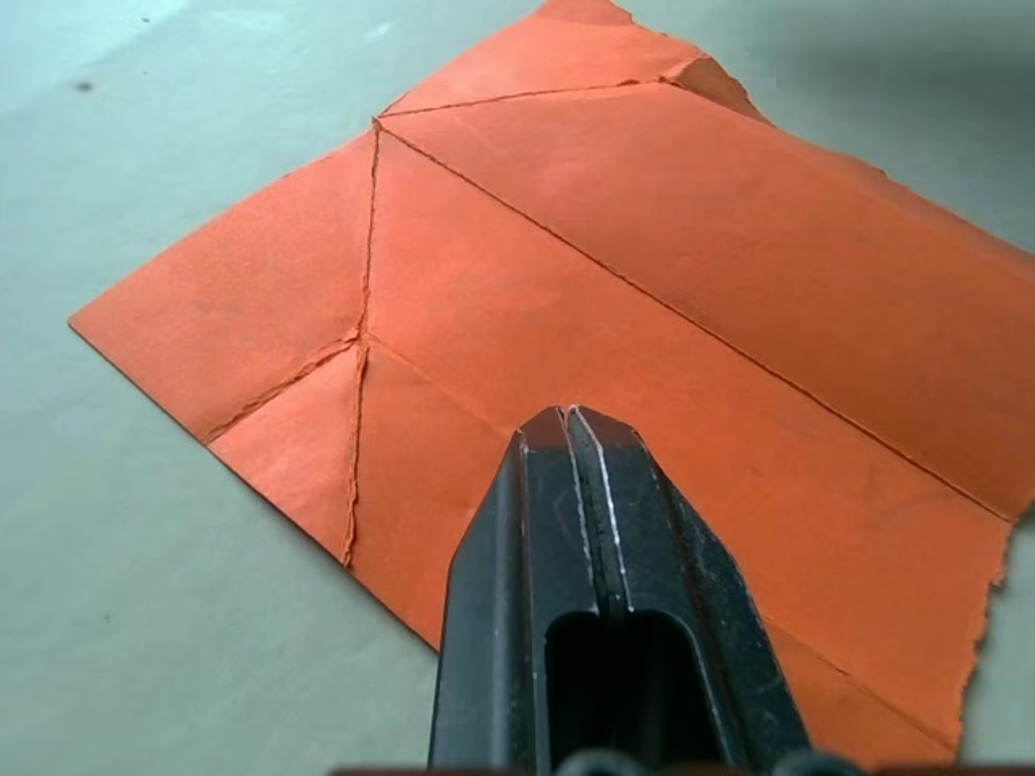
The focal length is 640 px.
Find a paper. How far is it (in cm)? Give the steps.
Location: (584, 225)
Edges: (290, 175), (983, 608)
Span in pixels = √((983 - 290)² + (608 - 175)²) = 817 px
Actual span ≈ 14.6 cm
Depth = focal length · actual span / span in pixels = 640 · 14.6 / 817 = 11.4 cm
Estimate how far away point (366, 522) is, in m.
0.094
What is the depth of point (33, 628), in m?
0.086
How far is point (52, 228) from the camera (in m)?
0.122
